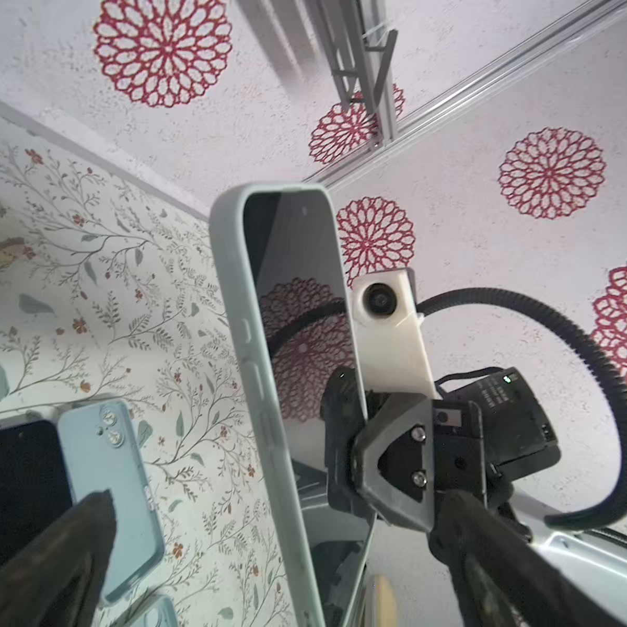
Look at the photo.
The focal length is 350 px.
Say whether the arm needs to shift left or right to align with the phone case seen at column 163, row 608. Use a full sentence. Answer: Relative to my fingers, the phone case seen at column 163, row 608 is on my left.
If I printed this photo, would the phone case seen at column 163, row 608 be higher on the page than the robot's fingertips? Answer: No.
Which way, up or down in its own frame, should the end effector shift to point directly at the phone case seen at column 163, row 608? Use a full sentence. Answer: For pointing at the phone case seen at column 163, row 608, the required vertical shift in the gripper's own frame is down.
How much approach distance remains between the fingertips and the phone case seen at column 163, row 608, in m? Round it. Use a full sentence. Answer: The fingertips would come level with the phone case seen at column 163, row 608 after a forward move of 0.10 metres.
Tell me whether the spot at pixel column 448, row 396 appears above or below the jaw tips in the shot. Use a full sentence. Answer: In the shot, the spot at pixel column 448, row 396 is above the jaw tips.
